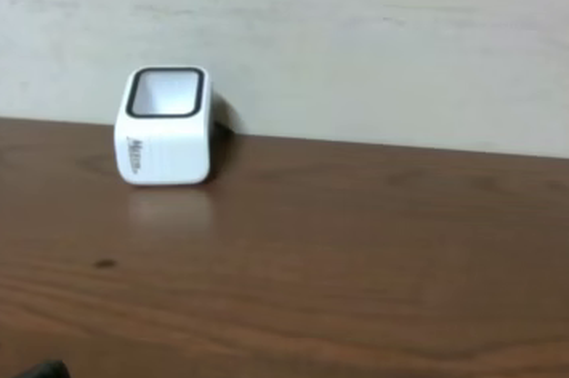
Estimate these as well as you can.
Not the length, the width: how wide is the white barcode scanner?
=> ~8.6 centimetres
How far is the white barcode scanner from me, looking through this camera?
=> ~47.7 centimetres
